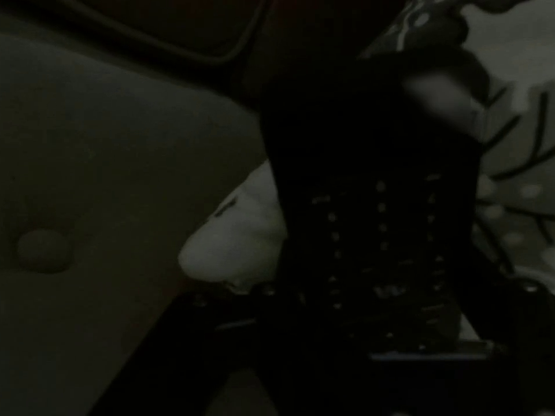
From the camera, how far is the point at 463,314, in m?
0.145 m
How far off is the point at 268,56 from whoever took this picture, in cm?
30.9 cm
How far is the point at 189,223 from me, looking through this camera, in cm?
23.2 cm
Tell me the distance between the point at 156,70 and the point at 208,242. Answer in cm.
14.8 cm
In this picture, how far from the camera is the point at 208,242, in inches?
6.7 in
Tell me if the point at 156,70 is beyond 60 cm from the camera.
No
